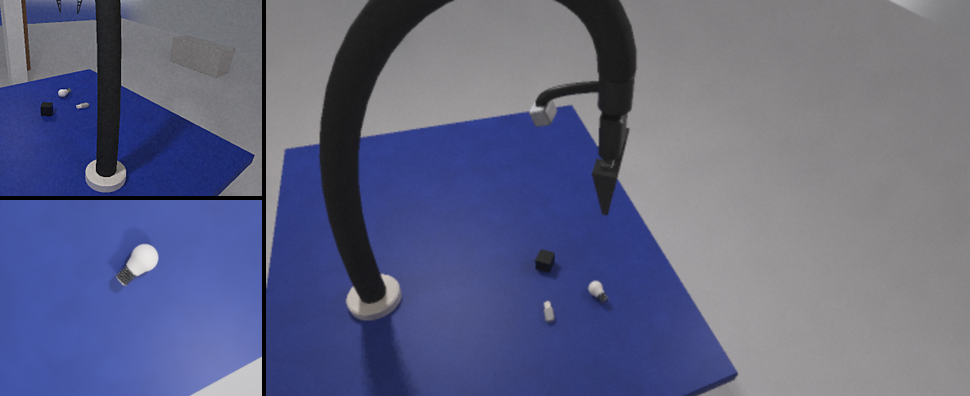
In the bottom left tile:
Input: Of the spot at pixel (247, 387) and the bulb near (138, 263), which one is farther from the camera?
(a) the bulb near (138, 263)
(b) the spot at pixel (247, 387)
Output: b
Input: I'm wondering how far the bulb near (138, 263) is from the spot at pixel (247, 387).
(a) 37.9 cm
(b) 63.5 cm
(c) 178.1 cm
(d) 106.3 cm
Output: d
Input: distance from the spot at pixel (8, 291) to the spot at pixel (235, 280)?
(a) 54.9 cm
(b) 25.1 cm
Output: b
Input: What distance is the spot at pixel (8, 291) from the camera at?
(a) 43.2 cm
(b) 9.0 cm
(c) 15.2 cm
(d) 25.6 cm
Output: a
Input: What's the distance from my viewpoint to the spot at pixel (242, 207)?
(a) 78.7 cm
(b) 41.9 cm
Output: b
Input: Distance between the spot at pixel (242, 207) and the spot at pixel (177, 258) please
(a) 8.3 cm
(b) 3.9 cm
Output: a
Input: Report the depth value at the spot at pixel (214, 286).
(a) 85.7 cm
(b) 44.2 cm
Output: b
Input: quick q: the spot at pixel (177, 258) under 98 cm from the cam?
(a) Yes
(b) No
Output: a
